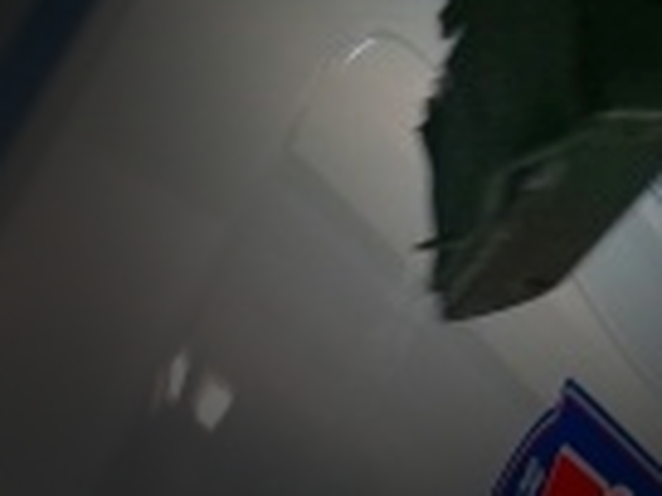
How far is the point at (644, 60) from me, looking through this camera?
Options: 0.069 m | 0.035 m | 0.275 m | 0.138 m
0.069 m
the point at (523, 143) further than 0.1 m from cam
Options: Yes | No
No
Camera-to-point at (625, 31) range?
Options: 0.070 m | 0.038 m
0.070 m
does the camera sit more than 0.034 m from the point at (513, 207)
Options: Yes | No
Yes
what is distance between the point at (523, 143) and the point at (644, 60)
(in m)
0.010 m
